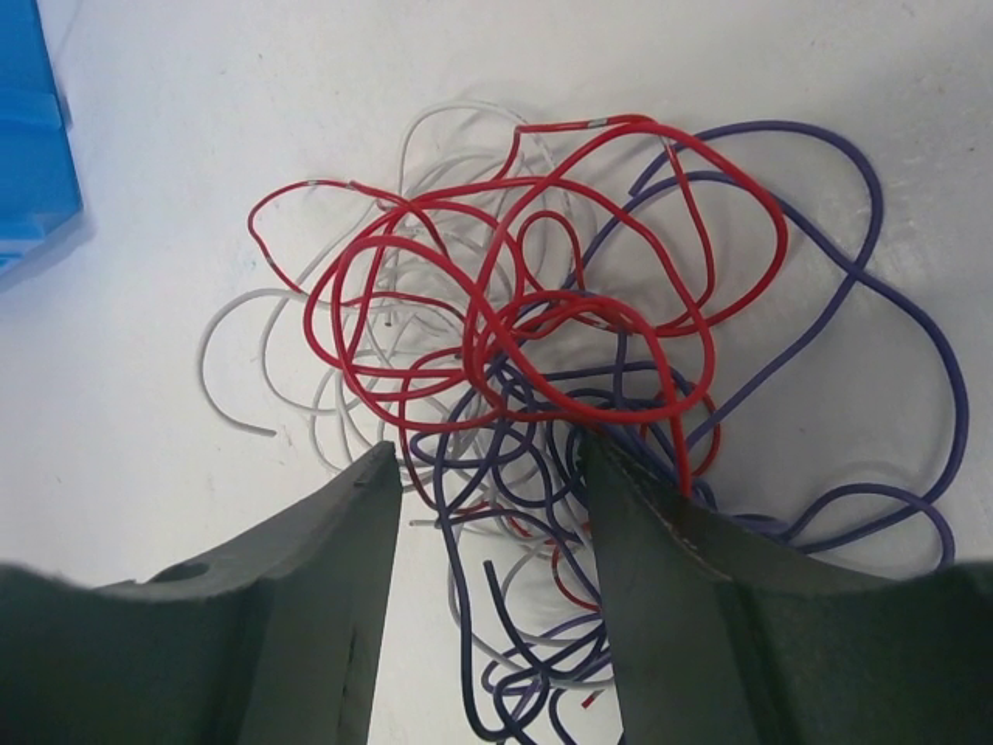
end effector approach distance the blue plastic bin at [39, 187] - 6.9 inches
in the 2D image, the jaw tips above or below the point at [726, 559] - Above
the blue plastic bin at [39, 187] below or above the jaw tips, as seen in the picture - Above
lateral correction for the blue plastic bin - Left
